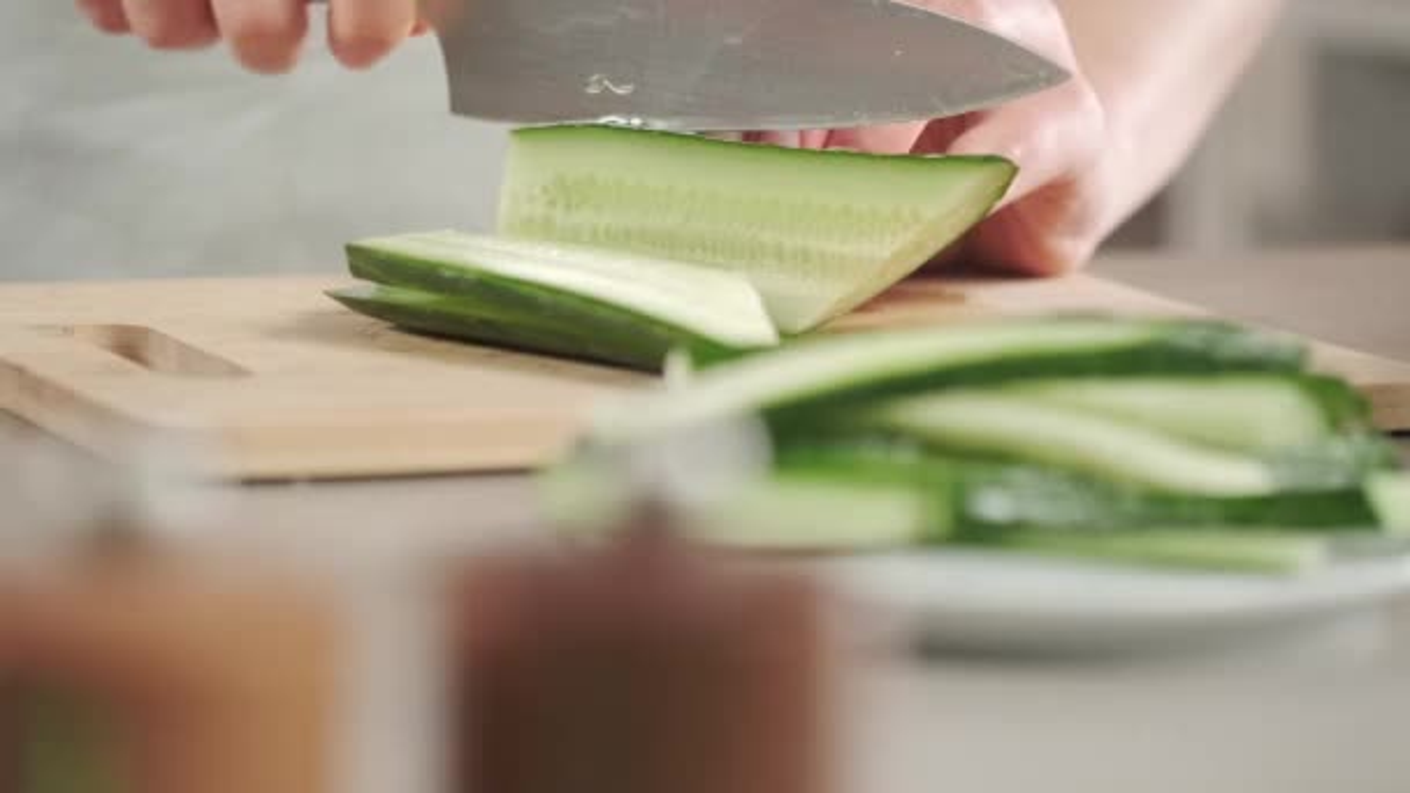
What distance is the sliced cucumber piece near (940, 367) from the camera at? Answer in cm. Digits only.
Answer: 65.9
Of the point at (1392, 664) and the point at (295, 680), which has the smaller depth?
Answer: point at (295, 680)
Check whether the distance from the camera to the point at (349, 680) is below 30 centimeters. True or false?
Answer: false
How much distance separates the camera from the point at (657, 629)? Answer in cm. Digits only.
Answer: 50.3
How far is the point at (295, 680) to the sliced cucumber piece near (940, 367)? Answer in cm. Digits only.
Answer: 19.4
